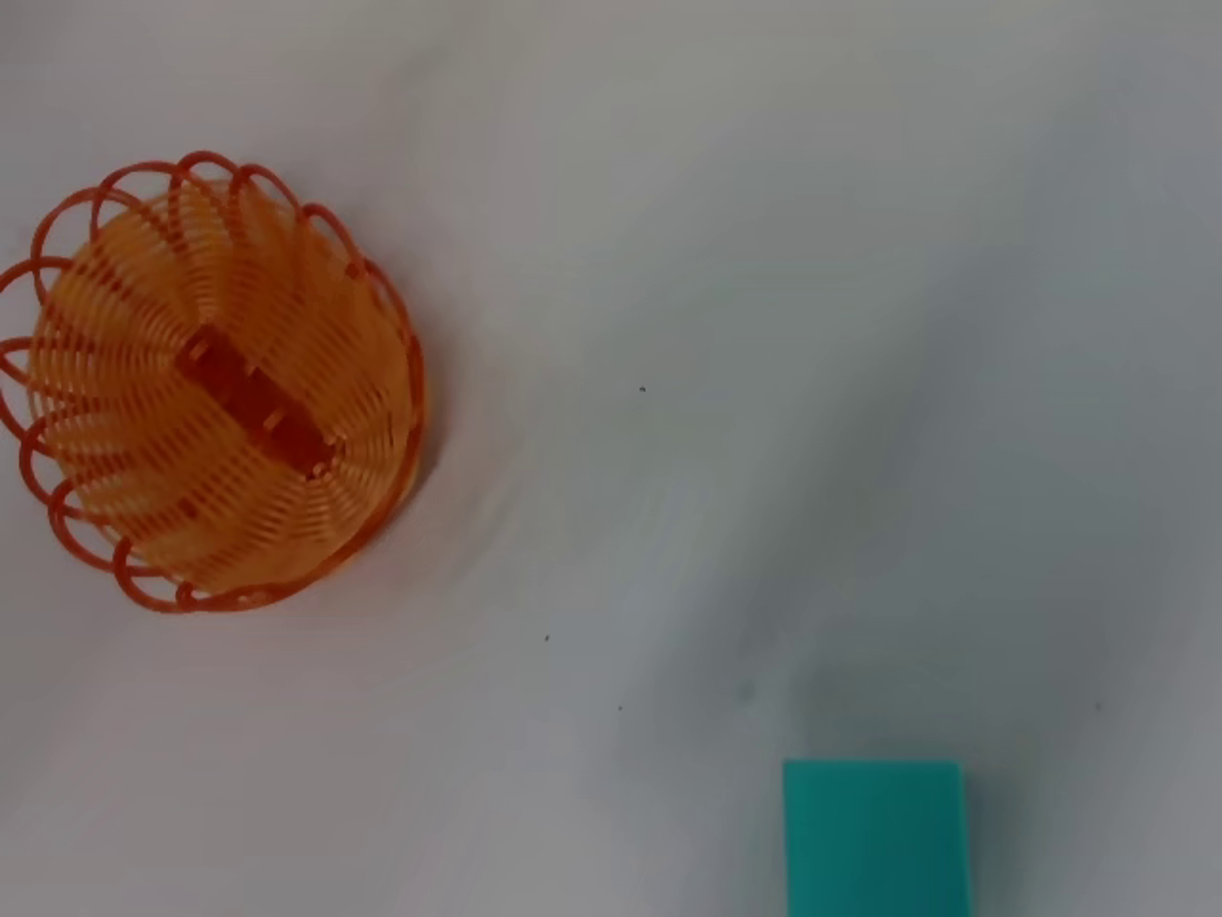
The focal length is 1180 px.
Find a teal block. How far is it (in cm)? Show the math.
Location: (875, 830)
Opposite edges: (787, 838), (967, 838)
Size in the image = 967 - 787 = 180 px
True size ≈ 4.2 cm
Depth = focal length × true size / size in the image = 1180 × 4.2 / 180 = 27.5 cm
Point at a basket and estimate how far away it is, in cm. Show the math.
Location: (239, 457)
Opposite edges: (103, 181), (313, 582)
Size in the image = √((313 - 103)² + (582 - 181)²) = 453 px
True size ≈ 15.4 cm
Depth = focal length × true size / size in the image = 1180 × 15.4 / 453 = 40.1 cm
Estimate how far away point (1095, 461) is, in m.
0.332
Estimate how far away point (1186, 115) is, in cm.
34.2
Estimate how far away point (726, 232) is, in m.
0.362
